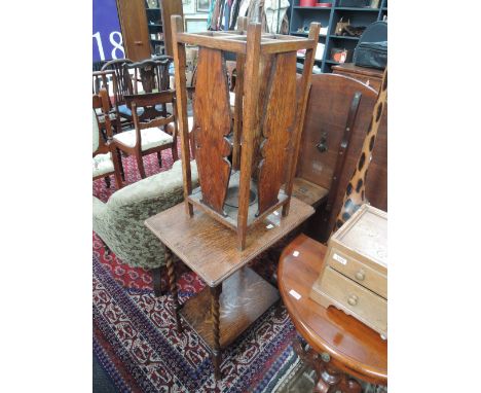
**If you measured the carved wooden panel at [212, 128] with a tape, what would you get along its longest side? Report lengths in cm.**
50.7 cm, roughly.

